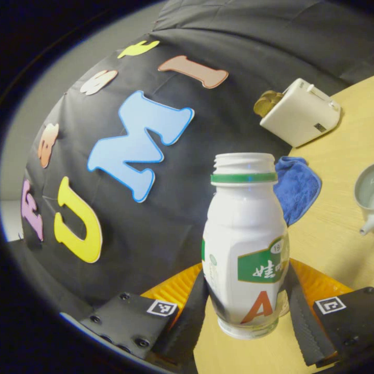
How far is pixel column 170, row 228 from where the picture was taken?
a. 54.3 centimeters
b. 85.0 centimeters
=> a
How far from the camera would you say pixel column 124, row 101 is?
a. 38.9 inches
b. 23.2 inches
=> b
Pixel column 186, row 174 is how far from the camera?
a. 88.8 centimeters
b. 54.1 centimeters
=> b
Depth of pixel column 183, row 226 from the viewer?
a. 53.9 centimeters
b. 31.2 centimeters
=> a
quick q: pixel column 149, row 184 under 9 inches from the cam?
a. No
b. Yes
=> a
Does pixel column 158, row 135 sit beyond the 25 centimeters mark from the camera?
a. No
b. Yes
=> b
